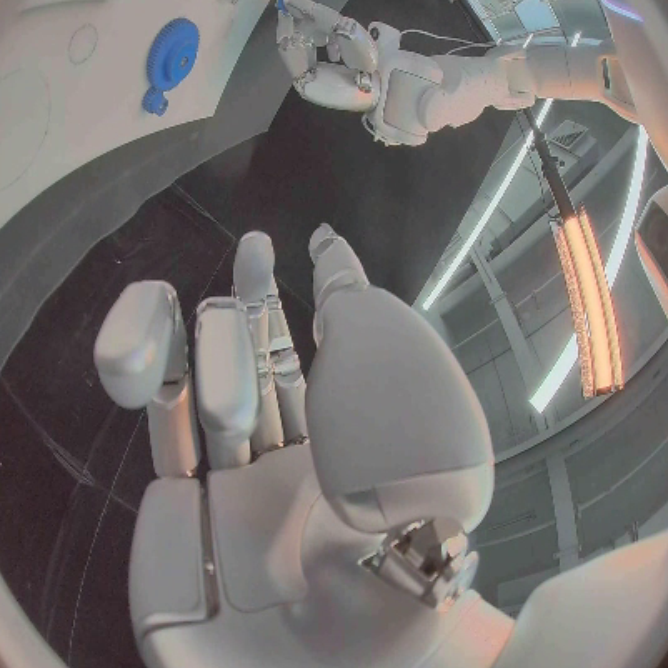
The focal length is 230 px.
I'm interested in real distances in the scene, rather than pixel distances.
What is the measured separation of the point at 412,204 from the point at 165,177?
1.187 m

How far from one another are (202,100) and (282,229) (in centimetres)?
77.0

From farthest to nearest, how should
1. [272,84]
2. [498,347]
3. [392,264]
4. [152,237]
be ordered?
1. [498,347]
2. [392,264]
3. [152,237]
4. [272,84]

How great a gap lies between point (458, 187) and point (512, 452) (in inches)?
60.58

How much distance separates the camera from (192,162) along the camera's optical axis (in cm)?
31.5

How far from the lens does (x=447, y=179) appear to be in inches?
43.96

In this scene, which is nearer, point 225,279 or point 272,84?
point 272,84

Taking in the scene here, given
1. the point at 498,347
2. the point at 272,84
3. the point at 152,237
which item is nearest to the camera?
the point at 272,84

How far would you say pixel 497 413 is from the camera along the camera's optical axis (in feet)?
6.819

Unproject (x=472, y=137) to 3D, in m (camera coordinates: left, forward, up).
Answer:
(-0.880, 1.028, 0.953)

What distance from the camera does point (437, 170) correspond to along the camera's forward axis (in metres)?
1.076

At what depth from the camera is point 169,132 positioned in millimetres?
199

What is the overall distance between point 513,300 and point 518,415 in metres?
1.049

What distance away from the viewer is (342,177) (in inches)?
37.69

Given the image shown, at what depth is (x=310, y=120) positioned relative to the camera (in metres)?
0.792

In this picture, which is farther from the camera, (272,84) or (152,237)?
(152,237)

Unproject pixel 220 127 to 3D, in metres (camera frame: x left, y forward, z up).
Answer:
(0.219, 0.326, 0.318)

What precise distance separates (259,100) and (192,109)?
26.8 cm

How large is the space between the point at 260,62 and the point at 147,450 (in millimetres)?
851

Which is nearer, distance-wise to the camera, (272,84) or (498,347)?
(272,84)

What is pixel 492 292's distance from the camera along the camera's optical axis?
2.211m

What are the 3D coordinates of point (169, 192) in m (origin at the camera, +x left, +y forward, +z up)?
(0.607, 0.620, 0.407)

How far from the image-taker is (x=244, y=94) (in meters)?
0.312
